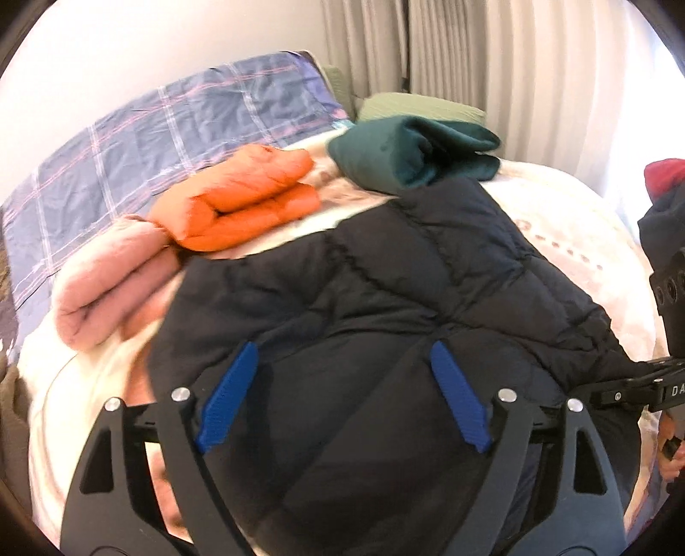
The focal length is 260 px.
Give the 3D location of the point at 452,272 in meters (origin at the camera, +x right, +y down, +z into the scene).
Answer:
(0.066, -0.001, 0.147)

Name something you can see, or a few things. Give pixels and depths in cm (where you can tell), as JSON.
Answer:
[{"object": "green pillow", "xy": [420, 107], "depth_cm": 78.9}, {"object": "folded orange puffer jacket", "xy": [244, 205], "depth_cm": 30.5}, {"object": "folded dark green garment", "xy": [406, 153], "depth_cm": 31.3}, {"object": "black puffer jacket", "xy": [420, 273], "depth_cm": 14.4}, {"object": "blue plaid quilt", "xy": [129, 144]}, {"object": "folded pink garment", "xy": [110, 291]}]

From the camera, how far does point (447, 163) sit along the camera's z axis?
1.202ft

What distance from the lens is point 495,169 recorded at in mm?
357

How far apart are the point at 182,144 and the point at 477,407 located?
0.97 meters

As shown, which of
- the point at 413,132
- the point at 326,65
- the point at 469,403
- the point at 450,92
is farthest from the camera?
the point at 326,65

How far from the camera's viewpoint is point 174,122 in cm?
66.8

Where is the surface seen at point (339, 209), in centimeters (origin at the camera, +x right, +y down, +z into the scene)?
(-0.3, -8.8, 35.8)

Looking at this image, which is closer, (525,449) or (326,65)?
(525,449)

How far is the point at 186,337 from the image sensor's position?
4.71 inches

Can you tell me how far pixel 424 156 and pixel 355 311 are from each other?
0.28m

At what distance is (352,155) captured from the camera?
40.0 centimetres

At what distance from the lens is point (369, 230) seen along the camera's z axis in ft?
0.52

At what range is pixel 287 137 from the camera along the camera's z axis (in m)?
0.85

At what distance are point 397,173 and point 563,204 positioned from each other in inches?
10.16

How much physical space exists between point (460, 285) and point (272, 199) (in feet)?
0.89

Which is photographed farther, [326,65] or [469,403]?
[326,65]

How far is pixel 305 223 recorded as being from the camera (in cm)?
32.8
